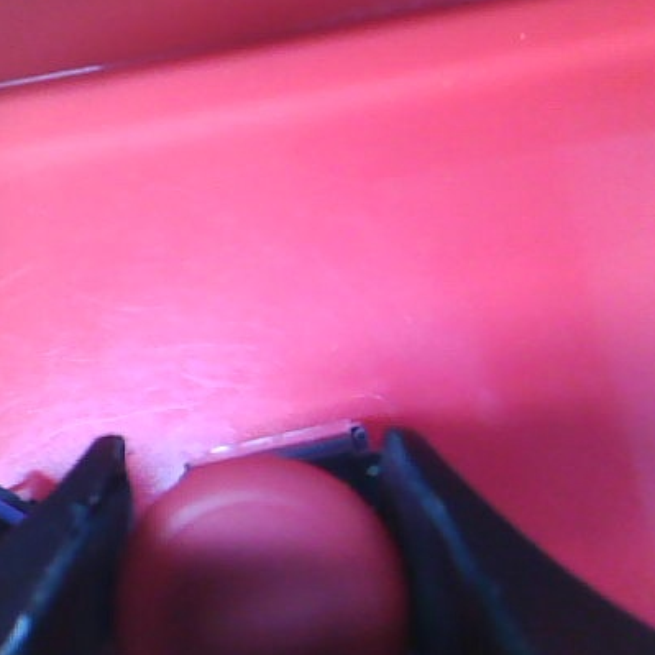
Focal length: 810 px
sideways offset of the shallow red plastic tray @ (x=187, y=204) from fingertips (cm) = left by 2.1
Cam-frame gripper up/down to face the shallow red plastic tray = up
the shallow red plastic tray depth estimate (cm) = 21.5
